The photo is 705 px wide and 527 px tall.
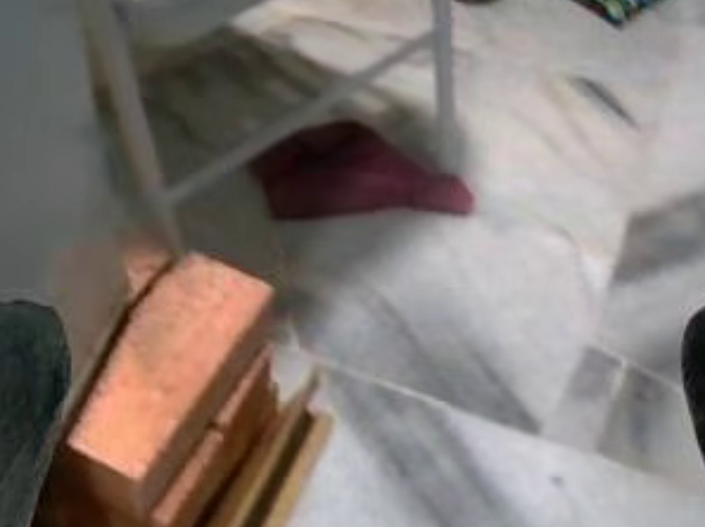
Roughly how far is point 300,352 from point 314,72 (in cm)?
46.0

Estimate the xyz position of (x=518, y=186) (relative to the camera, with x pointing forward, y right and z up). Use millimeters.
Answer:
(1155, 194, 90)

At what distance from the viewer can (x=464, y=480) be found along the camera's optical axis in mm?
894

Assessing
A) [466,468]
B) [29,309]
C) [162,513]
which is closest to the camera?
[29,309]

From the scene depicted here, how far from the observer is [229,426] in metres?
0.770

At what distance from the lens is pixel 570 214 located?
3.713 feet

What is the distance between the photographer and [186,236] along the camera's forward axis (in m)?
1.058

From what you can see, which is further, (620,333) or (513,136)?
(513,136)

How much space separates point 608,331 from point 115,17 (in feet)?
1.967

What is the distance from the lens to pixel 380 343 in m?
0.988

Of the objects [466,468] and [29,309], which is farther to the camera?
[466,468]

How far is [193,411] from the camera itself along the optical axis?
701 mm

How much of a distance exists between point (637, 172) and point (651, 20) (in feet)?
1.073

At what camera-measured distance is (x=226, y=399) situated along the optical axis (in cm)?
76.8

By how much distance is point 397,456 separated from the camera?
2.968 ft

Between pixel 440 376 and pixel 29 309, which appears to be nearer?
pixel 29 309

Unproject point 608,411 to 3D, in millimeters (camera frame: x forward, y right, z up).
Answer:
(956, 248, -145)

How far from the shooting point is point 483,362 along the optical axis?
0.983 meters

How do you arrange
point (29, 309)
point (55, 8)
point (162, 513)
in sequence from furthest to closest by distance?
point (162, 513) > point (55, 8) > point (29, 309)

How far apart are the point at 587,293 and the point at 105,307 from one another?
566mm

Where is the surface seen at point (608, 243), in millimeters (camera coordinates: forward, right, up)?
(1105, 286, 22)

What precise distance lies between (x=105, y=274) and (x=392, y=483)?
35.9cm

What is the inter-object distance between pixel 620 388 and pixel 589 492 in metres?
0.126
